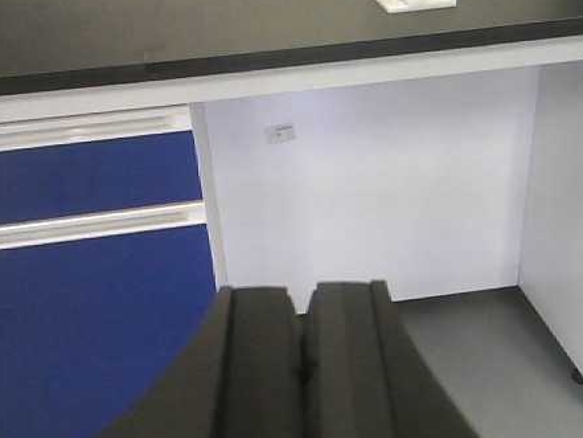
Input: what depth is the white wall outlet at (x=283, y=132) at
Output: 129.7cm
